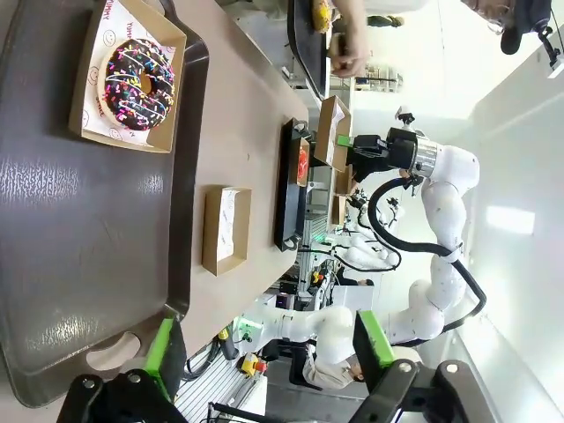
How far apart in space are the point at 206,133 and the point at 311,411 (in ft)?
14.677

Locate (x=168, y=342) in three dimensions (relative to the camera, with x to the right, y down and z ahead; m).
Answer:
(-0.040, 0.046, 0.108)

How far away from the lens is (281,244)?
3.077ft

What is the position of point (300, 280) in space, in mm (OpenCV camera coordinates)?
(213, 533, 2685)

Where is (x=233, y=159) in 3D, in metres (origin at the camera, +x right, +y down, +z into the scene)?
(-0.083, -0.113, 0.610)

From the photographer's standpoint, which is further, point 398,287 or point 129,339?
point 398,287

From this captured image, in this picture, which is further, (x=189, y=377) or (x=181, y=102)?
(x=189, y=377)

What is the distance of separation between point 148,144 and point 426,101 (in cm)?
462.8

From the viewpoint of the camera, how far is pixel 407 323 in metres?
0.827

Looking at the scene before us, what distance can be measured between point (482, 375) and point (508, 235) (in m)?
1.521

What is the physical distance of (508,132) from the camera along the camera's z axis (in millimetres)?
2853

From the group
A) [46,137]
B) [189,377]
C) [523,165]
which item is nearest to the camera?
[46,137]

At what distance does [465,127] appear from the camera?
3883 millimetres

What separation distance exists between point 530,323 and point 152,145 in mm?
3019

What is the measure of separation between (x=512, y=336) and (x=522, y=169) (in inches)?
64.79

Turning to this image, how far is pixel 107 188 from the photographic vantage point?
300 millimetres

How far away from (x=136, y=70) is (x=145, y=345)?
0.314 m

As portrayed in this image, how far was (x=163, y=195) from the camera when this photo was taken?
0.398m

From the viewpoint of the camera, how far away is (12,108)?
178 mm

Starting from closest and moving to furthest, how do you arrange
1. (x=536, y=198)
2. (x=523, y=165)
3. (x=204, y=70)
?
(x=204, y=70)
(x=536, y=198)
(x=523, y=165)

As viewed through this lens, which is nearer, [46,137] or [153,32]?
[46,137]

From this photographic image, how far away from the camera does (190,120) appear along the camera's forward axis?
0.406 metres

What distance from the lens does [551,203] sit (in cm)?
198.2
